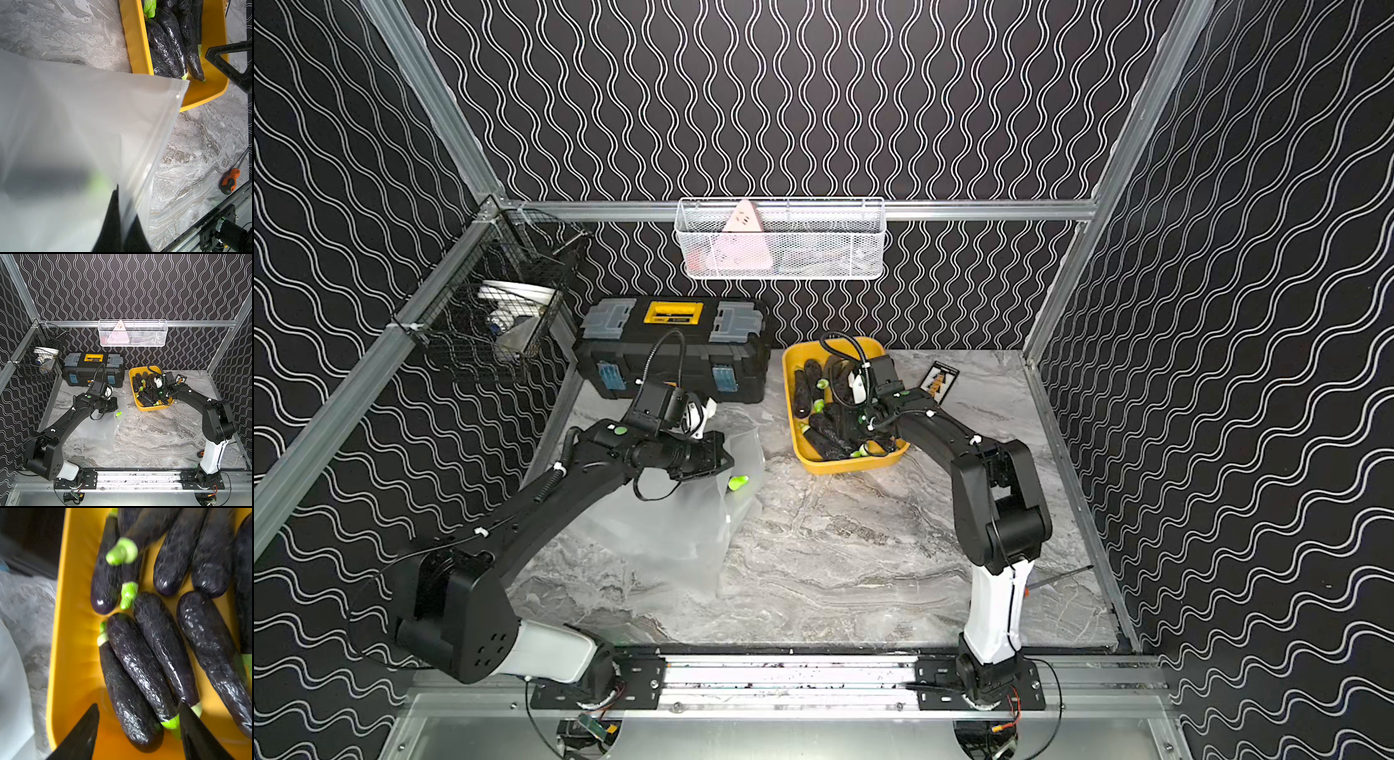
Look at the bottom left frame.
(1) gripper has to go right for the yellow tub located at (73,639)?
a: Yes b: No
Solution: b
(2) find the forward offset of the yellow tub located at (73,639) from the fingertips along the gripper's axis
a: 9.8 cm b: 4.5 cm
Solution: a
